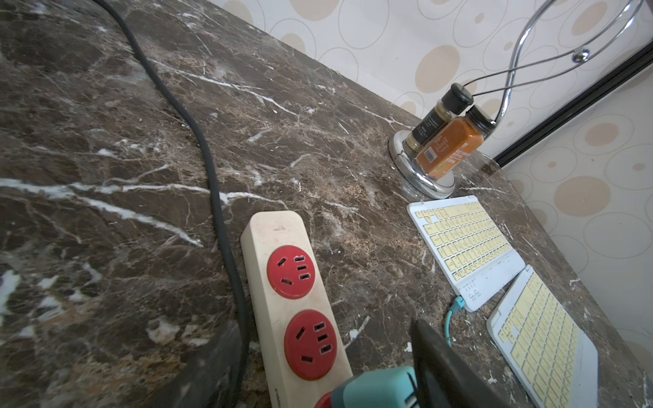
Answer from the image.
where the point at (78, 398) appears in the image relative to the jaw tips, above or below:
below
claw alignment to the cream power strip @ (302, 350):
1.3 cm left, 5.0 cm down
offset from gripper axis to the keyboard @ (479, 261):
23.8 cm right, 14.3 cm down
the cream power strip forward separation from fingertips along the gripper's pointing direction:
2.4 cm
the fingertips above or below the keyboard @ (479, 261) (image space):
below
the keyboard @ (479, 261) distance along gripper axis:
21.1 cm
